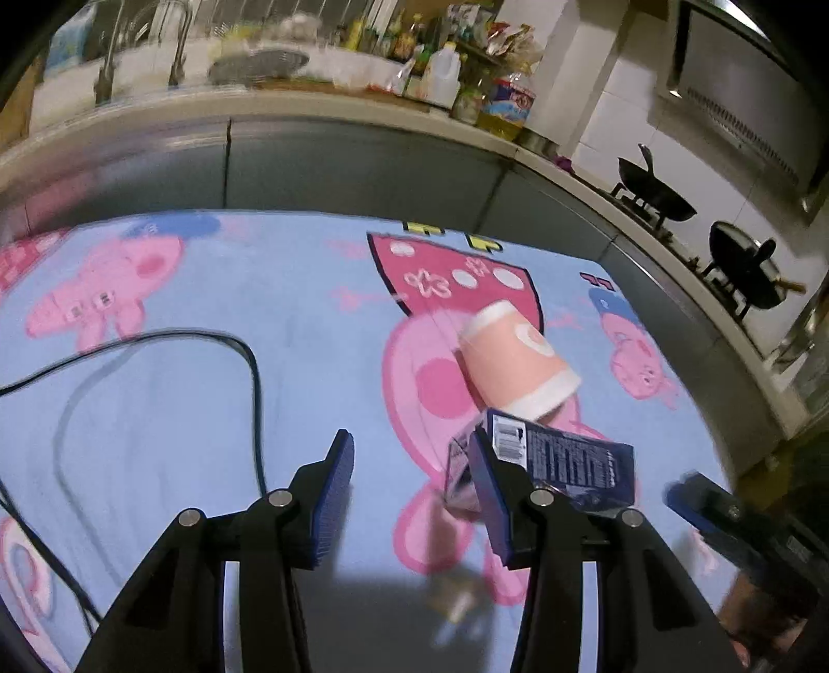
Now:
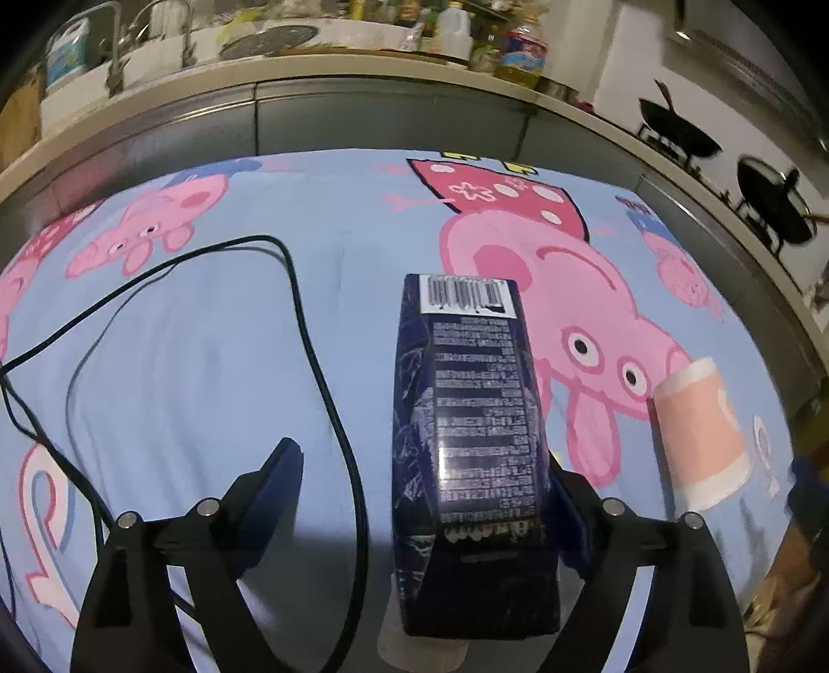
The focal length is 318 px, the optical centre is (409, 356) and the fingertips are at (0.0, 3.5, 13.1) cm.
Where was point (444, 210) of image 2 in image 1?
[395, 311]
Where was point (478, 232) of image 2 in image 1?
[425, 341]
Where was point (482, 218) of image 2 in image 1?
[433, 322]
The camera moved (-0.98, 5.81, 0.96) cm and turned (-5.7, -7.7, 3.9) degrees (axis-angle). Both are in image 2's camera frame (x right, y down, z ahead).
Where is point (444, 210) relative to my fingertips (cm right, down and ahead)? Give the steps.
Match in image 1: (395, 311)
Lens distortion: too large to triangulate
Depth ~ 24.3 cm
Right of the camera ~ 2.9 cm
Down from the camera ~ -12.0 cm
From the fingertips = (right, down, depth) - fingertips = (2.9, -12.0, 24.3) - (0.0, 3.5, 13.1) = (2.9, -15.5, 11.2) cm
Between the fingers? no
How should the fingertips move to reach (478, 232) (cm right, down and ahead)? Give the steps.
Match in image 1: (425, 341)
Lens distortion: too large to triangulate
Depth ~ 23.1 cm
Right of the camera ~ 5.4 cm
Down from the camera ~ -9.7 cm
From the fingertips = (right, down, depth) - fingertips = (5.4, -9.7, 23.1) - (0.0, 3.5, 13.1) = (5.4, -13.2, 10.0) cm
Between the fingers? no
